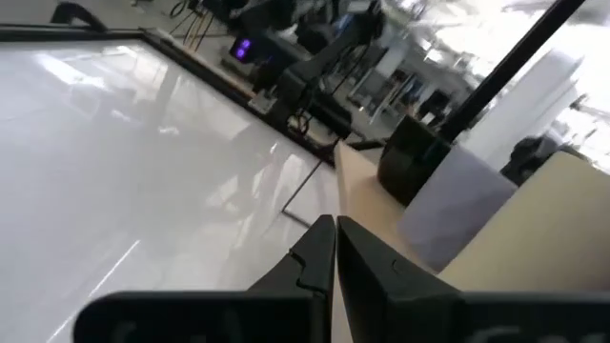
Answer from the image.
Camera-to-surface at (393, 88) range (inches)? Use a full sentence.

The distance between the lens and the surface at (393, 88) is 156.0 in.

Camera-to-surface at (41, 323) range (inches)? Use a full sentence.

The distance between the lens and the surface at (41, 323) is 7.7 in.

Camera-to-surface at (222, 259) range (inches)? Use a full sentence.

The distance between the lens and the surface at (222, 259) is 12.7 in.

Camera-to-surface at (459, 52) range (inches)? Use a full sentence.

The distance between the lens and the surface at (459, 52) is 148.7 in.

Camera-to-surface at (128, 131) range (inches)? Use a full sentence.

The distance between the lens and the surface at (128, 131) is 15.3 in.

